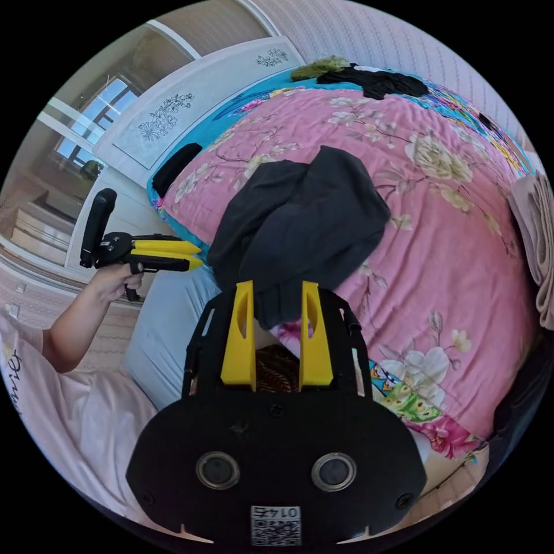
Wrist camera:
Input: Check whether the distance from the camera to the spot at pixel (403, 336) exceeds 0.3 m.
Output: No
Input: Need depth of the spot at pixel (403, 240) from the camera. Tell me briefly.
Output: It's roughly 0.182 m from the lens.
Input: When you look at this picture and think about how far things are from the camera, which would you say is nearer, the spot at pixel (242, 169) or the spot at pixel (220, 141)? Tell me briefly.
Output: Pretty sure it's the spot at pixel (242, 169).
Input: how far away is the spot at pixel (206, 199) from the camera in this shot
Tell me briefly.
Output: Estimated at 0.364 m.
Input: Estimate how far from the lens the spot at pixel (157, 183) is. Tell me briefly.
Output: Around 0.552 m.
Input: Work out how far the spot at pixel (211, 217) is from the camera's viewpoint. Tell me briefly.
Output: The spot at pixel (211, 217) sits about 0.344 m away.
